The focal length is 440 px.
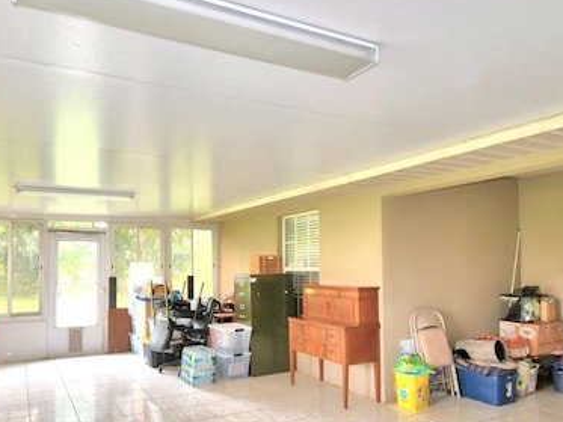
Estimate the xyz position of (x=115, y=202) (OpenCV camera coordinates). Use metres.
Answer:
(-2.29, -0.11, 5.80)

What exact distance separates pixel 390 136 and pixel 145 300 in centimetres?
488

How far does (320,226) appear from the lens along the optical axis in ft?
19.0

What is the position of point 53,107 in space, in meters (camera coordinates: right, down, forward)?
(-1.27, -0.57, 2.35)

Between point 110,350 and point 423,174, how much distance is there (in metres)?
5.67

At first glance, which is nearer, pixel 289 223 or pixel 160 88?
pixel 160 88

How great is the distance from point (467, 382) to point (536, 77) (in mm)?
3677

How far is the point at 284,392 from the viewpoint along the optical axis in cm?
495

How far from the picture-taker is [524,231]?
6112 millimetres

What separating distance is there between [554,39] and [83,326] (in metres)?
7.13

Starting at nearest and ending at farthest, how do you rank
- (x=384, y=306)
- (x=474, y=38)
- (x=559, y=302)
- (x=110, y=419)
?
(x=474, y=38), (x=110, y=419), (x=384, y=306), (x=559, y=302)

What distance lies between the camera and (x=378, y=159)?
3.88m

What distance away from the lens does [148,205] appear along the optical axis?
6.17 meters

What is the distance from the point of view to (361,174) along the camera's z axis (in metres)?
4.34

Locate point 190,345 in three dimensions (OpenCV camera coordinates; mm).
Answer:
(-1302, 1935, 5998)

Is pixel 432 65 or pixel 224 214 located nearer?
pixel 432 65

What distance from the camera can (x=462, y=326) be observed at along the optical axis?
5.50 meters

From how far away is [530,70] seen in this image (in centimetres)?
224

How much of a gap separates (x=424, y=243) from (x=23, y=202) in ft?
16.8

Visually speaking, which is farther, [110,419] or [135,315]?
[135,315]

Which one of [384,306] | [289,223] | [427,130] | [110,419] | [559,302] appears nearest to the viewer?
[427,130]

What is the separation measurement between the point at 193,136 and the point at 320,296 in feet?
9.64

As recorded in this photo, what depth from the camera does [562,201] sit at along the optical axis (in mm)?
5818
